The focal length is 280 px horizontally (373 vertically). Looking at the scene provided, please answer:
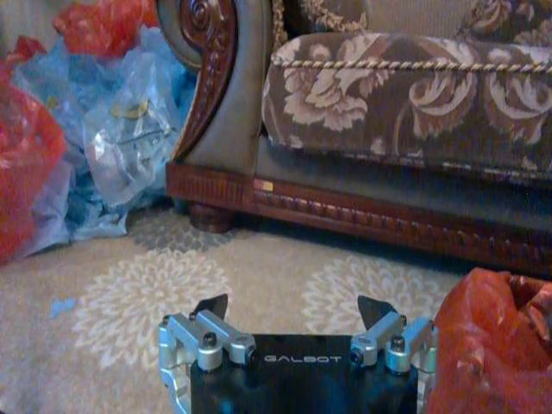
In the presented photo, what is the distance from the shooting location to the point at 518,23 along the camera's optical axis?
3.584ft

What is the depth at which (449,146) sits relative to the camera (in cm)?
61.9

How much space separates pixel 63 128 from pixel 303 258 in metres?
0.724

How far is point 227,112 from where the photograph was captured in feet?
2.506

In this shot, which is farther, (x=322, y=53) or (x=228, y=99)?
(x=228, y=99)

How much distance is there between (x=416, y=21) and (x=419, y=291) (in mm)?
1097

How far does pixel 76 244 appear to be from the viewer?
29.64 inches

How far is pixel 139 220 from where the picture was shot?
0.898 meters

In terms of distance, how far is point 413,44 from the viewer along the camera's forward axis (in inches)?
24.94

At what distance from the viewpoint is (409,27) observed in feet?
4.405

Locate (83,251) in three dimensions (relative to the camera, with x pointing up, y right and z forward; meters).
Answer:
(-0.082, -0.521, 0.735)

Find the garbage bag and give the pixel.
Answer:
(492, 344)

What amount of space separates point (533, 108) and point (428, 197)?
0.250 metres

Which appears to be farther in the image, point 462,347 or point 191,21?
point 191,21

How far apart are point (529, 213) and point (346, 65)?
1.821 feet

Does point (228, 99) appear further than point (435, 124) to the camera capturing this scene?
Yes

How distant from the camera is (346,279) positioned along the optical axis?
0.772 meters

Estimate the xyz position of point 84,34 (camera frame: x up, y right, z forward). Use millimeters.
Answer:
(480, -713, 1013)
